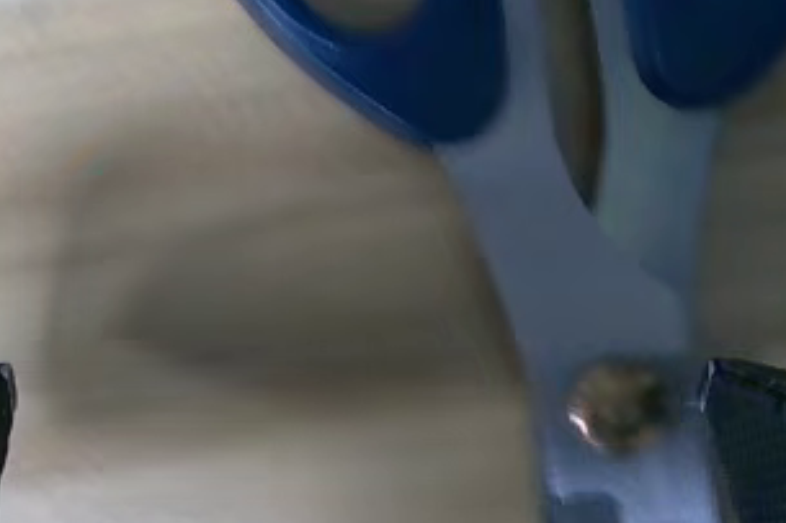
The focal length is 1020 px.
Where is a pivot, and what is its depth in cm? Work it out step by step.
Location: (619, 405)
Edge pixels: (583, 439), (652, 370)
Size in pixels = sqrt((652 - 583)^2 + (439 - 370)^2) = 98 px
True size ≈ 1.0 cm
Depth = focal length * true size / size in pixels = 1020 * 1.0 / 98 = 10.4 cm
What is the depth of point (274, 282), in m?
0.114
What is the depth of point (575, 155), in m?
0.109
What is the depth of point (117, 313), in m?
0.115
